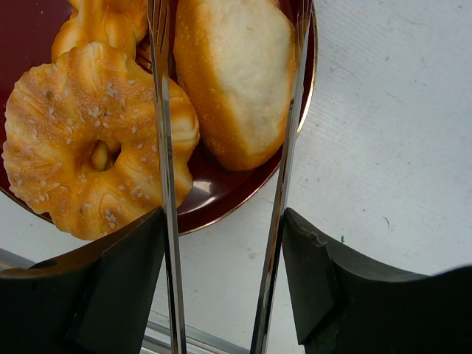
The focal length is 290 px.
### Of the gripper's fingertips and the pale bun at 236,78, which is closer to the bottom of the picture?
The gripper's fingertips are closer to the bottom edge than the pale bun at 236,78.

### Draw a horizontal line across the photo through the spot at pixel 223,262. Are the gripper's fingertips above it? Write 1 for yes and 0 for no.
1.

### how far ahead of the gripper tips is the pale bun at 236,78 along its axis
8.7 centimeters in the pointing direction.

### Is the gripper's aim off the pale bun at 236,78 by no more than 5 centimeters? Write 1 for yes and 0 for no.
1

